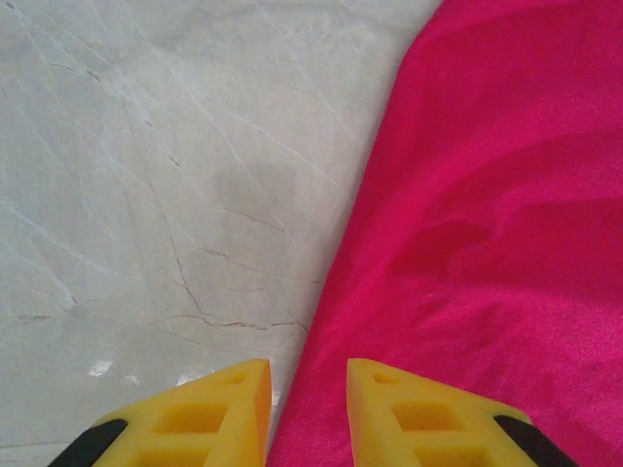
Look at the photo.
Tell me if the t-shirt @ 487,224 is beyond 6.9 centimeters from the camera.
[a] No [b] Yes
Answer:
b
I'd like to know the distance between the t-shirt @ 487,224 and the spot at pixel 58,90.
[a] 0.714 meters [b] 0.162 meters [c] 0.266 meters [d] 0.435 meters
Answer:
b
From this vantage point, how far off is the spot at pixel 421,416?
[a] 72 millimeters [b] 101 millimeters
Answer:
a
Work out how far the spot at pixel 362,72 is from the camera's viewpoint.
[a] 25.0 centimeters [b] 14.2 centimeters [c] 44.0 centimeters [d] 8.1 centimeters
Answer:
b
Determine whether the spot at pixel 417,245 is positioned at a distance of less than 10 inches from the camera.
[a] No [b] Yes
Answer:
b
